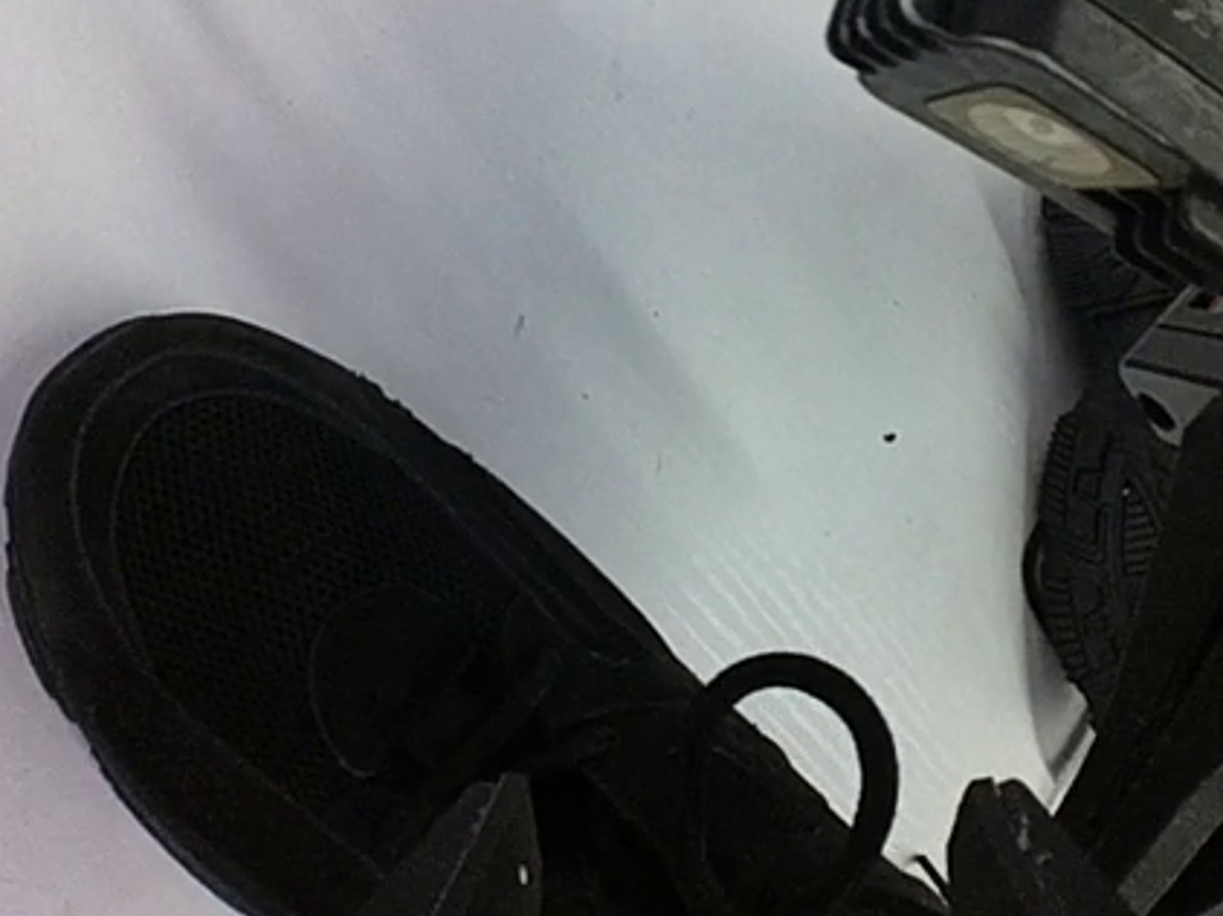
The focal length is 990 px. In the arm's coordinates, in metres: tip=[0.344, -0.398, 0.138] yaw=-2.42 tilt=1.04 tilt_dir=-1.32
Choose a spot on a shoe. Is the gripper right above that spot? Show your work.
Shoe: at (302, 627)
Going straight down, the gripper lands at: (548, 794)
Error right in the image ≈ -0.036 m
Error up in the image ≈ 0.021 m
Image right, in the arm's axes = (cos(yaw), sin(yaw)) = (cos(-2.42), sin(-2.42)) = (-0.751, -0.661)
Image up, in the arm's axes = (-sin(yaw), cos(yaw)) = (0.661, -0.751)
Move = error right × image right + error up × image up = -0.036 × (-0.751, -0.661) + 0.021 × (0.661, -0.751) = (0.041, 0.008) m
New position = tip + move = (0.344, -0.398) + (0.041, 0.008) = (0.385, -0.390) m
Length of the move = √(0.041² + 0.008²) = 0.042 m
Lined up (within 0.02 m)? 0.042 ≥ 0.02, so no
